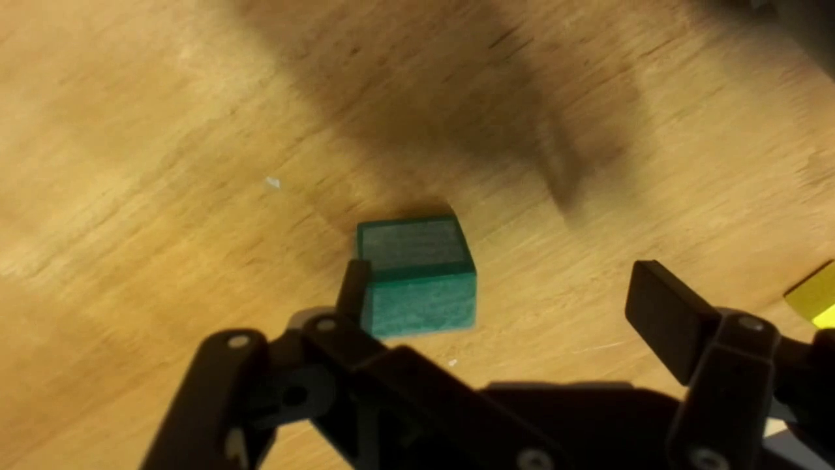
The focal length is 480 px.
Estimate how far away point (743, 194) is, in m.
0.203
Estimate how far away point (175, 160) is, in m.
0.163
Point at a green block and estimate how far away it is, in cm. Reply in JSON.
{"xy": [421, 303], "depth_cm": 16.4}
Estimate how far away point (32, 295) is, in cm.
18.7
